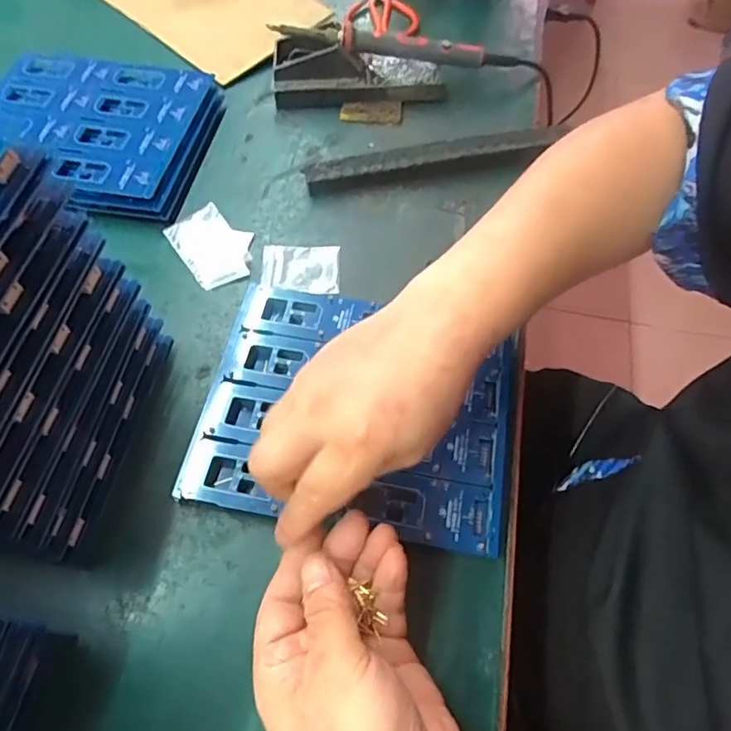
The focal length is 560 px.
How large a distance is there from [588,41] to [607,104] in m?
1.432

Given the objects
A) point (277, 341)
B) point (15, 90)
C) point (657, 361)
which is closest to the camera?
point (277, 341)

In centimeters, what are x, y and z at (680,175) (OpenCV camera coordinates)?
(18.1, -11.0, 32.2)

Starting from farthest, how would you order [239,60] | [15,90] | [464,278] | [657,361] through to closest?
1. [657,361]
2. [239,60]
3. [15,90]
4. [464,278]

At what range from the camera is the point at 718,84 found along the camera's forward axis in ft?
1.004

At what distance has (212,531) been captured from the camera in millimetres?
335

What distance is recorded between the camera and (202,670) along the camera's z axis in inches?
11.82

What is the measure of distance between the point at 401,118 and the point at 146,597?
1.466 feet

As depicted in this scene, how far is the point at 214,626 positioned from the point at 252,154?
387 millimetres

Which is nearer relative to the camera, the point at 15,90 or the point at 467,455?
the point at 467,455

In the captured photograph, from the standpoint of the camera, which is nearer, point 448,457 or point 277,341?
point 448,457

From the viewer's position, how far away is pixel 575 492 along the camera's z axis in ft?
1.379

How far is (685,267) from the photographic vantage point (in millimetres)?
358

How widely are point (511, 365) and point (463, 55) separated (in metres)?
0.329

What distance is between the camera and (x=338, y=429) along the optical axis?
0.252 m

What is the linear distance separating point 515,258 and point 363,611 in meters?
0.194

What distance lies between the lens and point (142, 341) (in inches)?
14.84

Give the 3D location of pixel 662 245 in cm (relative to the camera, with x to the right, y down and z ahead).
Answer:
(18.1, -7.3, 34.0)

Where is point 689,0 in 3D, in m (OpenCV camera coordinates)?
(1.183, -1.331, 2.036)

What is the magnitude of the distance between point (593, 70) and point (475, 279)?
0.646 m

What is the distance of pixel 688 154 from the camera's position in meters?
0.310

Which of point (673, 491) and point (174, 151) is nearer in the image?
point (673, 491)

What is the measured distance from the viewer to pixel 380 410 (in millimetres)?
253
